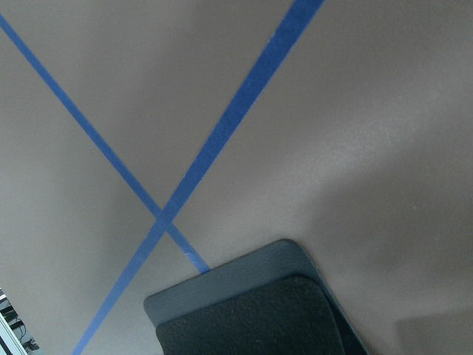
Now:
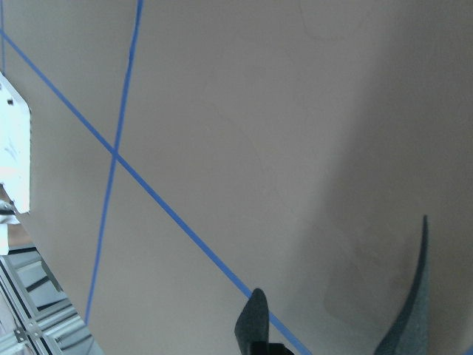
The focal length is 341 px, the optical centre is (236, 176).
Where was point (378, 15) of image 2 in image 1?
out of view
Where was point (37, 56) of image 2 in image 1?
out of view
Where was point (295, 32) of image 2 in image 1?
out of view
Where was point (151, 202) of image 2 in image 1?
out of view
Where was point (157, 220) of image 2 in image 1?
out of view
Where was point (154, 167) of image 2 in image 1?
out of view
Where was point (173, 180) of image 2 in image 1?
out of view
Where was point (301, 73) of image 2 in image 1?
out of view
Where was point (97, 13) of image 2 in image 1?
out of view
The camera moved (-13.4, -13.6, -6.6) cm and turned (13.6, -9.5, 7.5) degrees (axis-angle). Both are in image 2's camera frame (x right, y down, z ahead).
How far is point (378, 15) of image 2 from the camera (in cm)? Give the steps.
Match in image 1: out of view, so can't triangulate
Estimated depth ≈ 22.4 cm
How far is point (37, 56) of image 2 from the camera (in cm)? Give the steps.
Match in image 1: out of view, so can't triangulate
Estimated depth ≈ 56.9 cm
